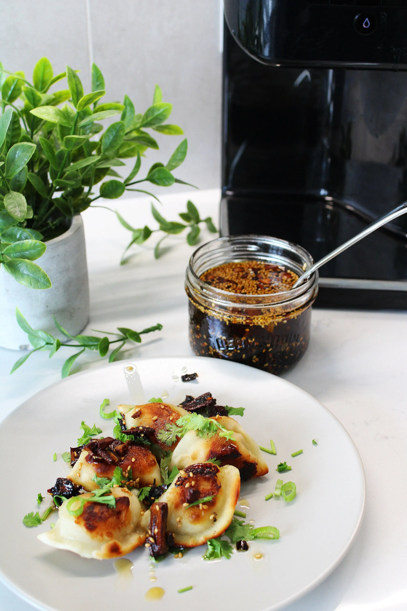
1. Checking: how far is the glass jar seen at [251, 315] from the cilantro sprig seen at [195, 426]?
3.8 inches
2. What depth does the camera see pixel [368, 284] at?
26.5 inches
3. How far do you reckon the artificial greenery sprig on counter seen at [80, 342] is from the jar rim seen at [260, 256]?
5.9 inches
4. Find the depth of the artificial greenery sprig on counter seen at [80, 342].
24.9 inches
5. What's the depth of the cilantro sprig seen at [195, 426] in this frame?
20.6 inches
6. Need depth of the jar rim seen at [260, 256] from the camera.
26.4 inches
